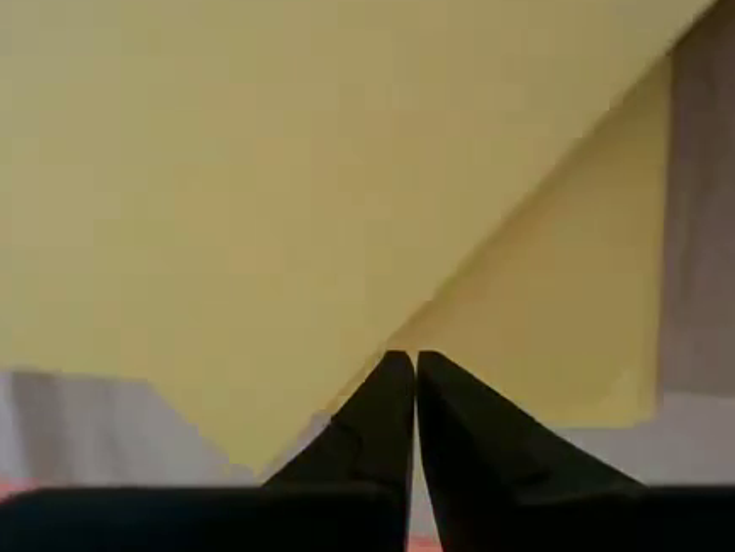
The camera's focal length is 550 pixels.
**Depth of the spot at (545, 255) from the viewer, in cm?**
18.5 centimetres

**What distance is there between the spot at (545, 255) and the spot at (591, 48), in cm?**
6.6 centimetres

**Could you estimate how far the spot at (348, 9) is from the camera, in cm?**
19.1 centimetres

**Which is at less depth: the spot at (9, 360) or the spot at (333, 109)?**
the spot at (333, 109)

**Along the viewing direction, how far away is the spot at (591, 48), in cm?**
17.1 centimetres

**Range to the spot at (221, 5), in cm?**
20.5 centimetres

